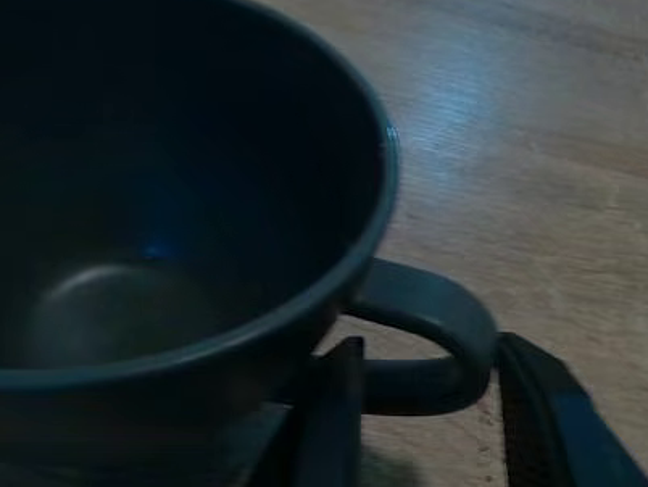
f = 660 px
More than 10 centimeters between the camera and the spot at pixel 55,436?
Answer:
No.
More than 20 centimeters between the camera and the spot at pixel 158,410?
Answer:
No.
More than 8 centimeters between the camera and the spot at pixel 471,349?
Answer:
Yes.
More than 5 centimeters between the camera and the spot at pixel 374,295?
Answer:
Yes.
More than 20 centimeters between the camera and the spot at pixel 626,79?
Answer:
Yes.
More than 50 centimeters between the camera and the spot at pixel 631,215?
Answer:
No.
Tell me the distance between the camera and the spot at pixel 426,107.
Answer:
About 22.9 centimeters.
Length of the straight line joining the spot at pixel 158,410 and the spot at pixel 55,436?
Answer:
About 1.3 centimeters.
